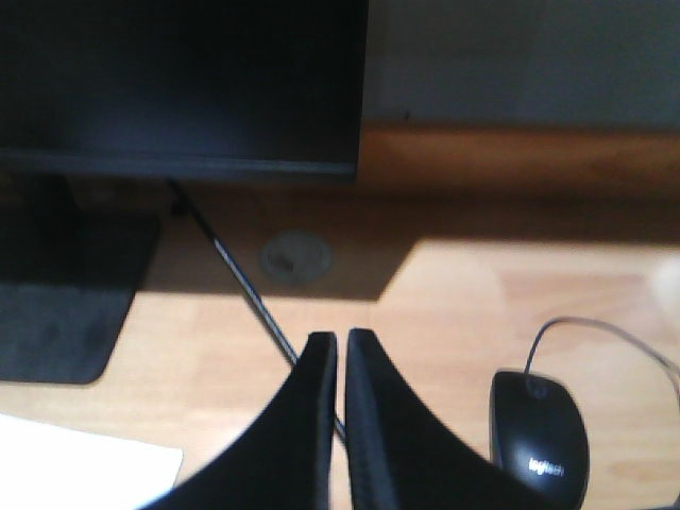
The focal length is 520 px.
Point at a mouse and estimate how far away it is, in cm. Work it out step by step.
Location: (541, 436)
Endpoints: (490, 439), (588, 439)
Size in the image = 588 - 490 = 98 px
Physical size ≈ 6.2 cm
Depth = focal length × physical size / size in the image = 520 × 6.2 / 98 = 32.9 cm
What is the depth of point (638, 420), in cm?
39.1
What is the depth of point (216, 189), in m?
0.56
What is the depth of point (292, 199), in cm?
55.9
